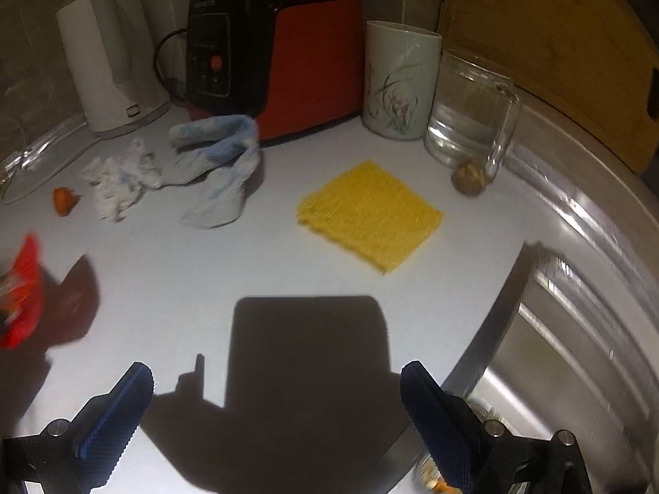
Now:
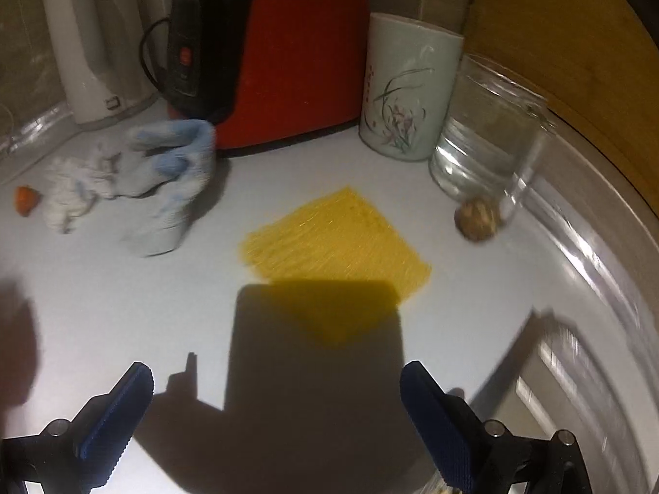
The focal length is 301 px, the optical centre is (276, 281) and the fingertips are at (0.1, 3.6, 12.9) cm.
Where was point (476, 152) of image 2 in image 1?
[460, 128]
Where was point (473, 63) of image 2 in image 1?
[451, 57]
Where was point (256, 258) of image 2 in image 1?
[311, 216]
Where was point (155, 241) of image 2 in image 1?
[218, 214]
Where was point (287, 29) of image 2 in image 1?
[303, 38]
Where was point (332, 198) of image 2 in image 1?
[357, 169]
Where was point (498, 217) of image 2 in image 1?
[486, 174]
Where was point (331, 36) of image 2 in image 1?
[336, 42]
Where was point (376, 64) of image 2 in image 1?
[375, 63]
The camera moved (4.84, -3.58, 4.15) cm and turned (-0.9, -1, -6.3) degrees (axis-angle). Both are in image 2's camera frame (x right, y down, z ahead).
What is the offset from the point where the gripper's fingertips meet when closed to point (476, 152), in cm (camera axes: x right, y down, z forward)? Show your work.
In image 1: (460, 128)
Lens distortion: too large to triangulate
Estimated depth ≈ 20.3 cm
Right of the camera ≈ 17.7 cm
Down from the camera ≈ -11.3 cm
From the fingertips = (right, down, depth) − fingertips = (17.7, -11.3, 20.3) − (0.1, 3.6, 12.9) = (17.6, -14.9, 7.4) cm
Between the fingers? no
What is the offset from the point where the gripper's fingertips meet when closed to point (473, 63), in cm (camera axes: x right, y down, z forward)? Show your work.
In image 1: (451, 57)
Lens distortion: too large to triangulate
Estimated depth ≈ 15.1 cm
Right of the camera ≈ 15.8 cm
Down from the camera ≈ -17.4 cm
From the fingertips = (right, down, depth) − fingertips = (15.8, -17.4, 15.1) − (0.1, 3.6, 12.9) = (15.7, -21.0, 2.2) cm
Between the fingers? no
